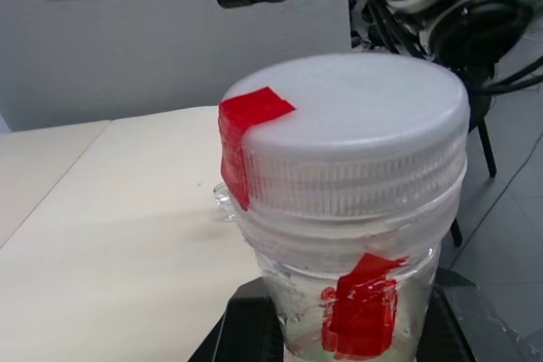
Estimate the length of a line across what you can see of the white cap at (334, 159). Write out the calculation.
Actual span ≈ 3.2 cm
Edges: (247, 167), (465, 147)
Apparent span = √((465 − 247)² + (167 − 147)²) = 219 px
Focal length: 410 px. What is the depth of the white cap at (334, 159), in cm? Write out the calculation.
Depth = focal length × actual span ÷ apparent span = 410 × 3.2 ÷ 219 = 6.0 cm
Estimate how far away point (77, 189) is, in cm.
46.6
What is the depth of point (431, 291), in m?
0.074
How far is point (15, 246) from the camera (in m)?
0.390
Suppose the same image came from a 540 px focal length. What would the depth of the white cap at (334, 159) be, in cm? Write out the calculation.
Depth = focal length × actual span ÷ apparent span = 540 × 3.2 ÷ 219 = 7.9 cm
